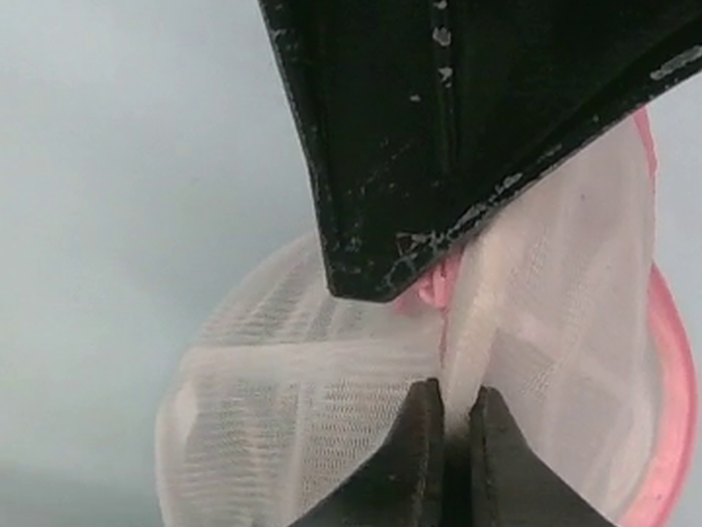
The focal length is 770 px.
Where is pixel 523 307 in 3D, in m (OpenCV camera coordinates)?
(0.034, 0.009, 0.152)

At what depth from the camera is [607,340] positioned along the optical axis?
16.8 centimetres

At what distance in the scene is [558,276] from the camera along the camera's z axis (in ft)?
0.526

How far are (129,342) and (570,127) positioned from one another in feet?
0.678

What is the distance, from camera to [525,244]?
6.11 inches

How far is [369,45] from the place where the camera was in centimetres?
11.7

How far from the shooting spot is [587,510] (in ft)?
0.273

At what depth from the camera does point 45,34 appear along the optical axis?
0.950 ft

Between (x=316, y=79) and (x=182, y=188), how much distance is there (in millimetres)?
184

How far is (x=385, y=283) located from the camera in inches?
5.89

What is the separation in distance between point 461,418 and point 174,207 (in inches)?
7.70

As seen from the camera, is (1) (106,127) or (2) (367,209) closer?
(2) (367,209)

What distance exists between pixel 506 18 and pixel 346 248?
0.056 m

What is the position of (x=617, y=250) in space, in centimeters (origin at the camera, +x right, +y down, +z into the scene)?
(6.1, -0.3, 17.3)

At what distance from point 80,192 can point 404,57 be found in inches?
7.71

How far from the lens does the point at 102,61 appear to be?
0.972 feet

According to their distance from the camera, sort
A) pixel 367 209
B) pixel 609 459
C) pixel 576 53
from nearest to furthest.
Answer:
1. pixel 576 53
2. pixel 367 209
3. pixel 609 459

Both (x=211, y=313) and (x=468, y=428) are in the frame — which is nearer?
(x=468, y=428)

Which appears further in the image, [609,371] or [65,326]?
[65,326]

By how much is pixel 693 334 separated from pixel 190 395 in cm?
27.4

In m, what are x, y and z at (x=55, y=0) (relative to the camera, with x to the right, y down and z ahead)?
(-0.104, -0.093, 0.294)

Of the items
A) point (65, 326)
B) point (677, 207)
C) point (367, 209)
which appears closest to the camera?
point (367, 209)

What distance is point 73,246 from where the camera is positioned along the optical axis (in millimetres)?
279
